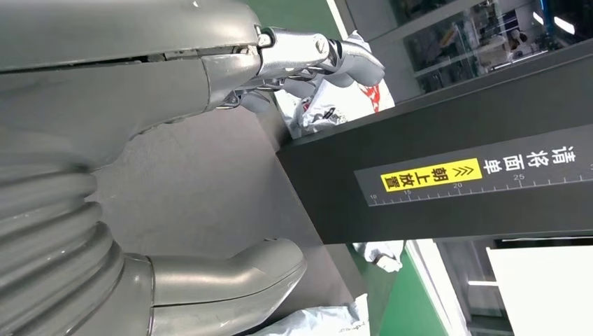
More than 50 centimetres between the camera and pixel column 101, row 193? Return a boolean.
false
